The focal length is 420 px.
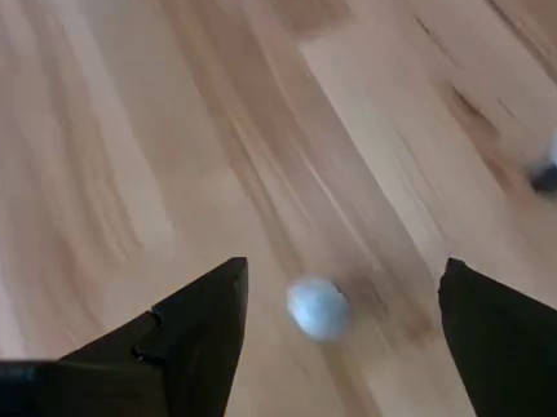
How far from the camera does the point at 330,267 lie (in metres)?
0.172

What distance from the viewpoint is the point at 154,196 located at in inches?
7.58

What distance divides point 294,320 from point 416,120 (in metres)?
0.101

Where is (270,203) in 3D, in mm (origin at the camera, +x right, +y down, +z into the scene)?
(-3, -2, 183)

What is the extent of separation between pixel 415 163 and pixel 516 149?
0.143 ft

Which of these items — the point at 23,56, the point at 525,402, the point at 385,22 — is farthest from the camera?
the point at 23,56

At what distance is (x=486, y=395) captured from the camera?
81mm

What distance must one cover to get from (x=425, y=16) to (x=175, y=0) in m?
0.125

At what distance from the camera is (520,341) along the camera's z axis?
0.070 metres

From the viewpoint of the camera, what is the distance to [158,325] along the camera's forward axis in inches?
2.74

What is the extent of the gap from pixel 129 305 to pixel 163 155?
0.068 meters

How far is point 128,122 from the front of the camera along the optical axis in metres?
0.204

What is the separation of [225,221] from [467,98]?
0.393ft

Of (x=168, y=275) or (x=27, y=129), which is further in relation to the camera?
(x=27, y=129)

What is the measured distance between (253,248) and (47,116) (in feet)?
0.404

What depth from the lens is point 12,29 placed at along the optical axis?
0.228 metres

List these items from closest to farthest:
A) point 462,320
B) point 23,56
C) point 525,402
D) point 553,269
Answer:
point 525,402 < point 462,320 < point 553,269 < point 23,56

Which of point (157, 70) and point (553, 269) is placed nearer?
point (553, 269)

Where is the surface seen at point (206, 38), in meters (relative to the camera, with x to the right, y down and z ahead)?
(-0.035, -0.084, 0.208)

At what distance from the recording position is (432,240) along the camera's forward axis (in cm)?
16.8

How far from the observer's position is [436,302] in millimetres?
162

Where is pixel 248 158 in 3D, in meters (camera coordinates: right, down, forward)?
(-0.013, -0.023, 0.189)

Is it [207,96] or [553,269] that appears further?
[207,96]
